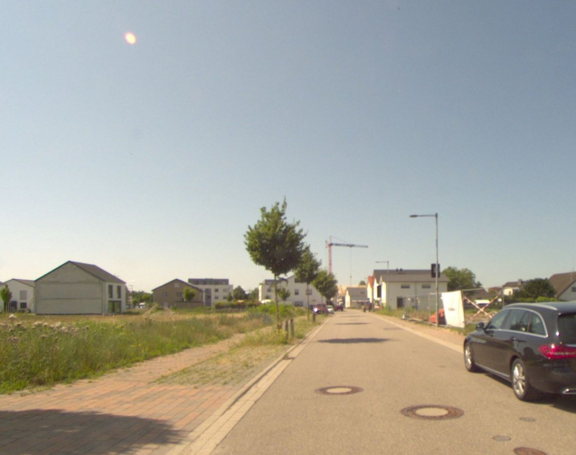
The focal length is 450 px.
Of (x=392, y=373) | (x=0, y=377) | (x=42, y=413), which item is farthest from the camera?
(x=392, y=373)

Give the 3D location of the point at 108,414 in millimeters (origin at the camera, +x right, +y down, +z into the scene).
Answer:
(-2643, 2816, 6868)

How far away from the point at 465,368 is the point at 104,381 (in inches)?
297

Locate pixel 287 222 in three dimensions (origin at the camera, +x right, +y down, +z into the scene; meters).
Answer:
(0.16, -0.19, 19.27)

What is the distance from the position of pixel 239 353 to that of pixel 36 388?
22.4 feet

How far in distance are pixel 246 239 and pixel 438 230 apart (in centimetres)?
1161

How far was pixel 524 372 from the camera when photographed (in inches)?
226

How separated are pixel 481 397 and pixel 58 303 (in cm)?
8988

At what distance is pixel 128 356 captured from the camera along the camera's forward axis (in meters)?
11.9

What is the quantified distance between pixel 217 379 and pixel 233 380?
0.35 meters

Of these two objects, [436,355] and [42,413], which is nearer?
[42,413]

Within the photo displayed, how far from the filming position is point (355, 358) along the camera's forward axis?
12675 millimetres

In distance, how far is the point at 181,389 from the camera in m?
8.61

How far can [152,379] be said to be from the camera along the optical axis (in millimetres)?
9773

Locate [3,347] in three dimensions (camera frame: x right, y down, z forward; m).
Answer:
(-5.66, 2.49, 9.82)

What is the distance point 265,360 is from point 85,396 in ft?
18.4

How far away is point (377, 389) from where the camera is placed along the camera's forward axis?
7.94m

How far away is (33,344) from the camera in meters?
9.82

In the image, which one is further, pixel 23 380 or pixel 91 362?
pixel 91 362

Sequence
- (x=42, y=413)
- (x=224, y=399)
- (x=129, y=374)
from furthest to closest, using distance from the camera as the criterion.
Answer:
(x=129, y=374), (x=224, y=399), (x=42, y=413)

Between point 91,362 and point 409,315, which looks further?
point 409,315

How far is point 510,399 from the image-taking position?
6569mm

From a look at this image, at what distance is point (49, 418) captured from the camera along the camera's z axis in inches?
263
